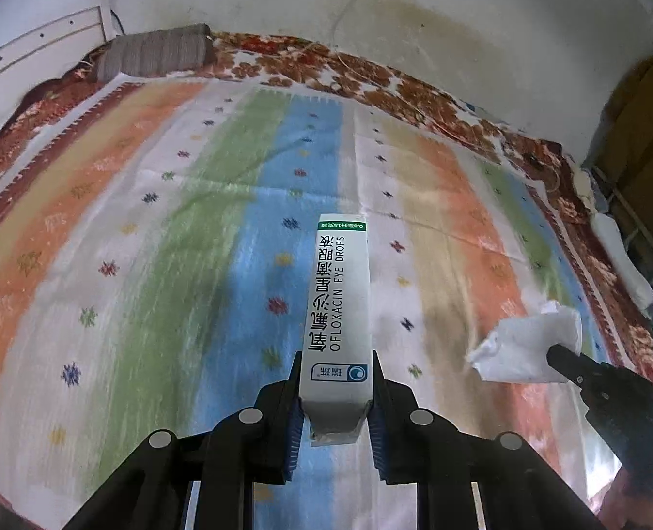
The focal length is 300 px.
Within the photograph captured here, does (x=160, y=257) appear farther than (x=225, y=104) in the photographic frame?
No

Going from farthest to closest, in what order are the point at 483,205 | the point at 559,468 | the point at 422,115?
the point at 422,115, the point at 483,205, the point at 559,468

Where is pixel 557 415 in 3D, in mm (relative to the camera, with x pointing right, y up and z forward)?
(324, -202, 281)

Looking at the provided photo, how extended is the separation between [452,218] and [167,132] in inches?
20.43

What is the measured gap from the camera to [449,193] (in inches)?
20.89

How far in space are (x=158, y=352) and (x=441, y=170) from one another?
605mm

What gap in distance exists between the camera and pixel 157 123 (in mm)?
447

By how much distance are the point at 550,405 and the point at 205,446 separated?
0.433 meters

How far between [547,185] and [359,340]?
1063 mm

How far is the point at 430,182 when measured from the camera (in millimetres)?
533

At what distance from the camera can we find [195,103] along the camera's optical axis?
0.521 m

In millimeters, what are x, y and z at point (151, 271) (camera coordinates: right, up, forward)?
(-180, -4, 268)

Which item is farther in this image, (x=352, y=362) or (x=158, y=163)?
(x=158, y=163)

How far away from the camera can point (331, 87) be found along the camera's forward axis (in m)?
0.708

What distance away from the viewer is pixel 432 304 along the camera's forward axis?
0.342 m

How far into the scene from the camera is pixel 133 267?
26.5cm

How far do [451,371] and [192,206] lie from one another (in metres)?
0.360

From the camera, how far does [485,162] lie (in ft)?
2.411

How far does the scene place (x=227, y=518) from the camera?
3.9 centimetres

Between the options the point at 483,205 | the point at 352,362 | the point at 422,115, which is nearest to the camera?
the point at 352,362

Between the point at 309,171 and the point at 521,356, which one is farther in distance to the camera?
the point at 309,171

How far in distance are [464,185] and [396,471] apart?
0.637m

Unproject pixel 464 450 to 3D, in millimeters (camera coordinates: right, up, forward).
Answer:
(34, -45, 56)
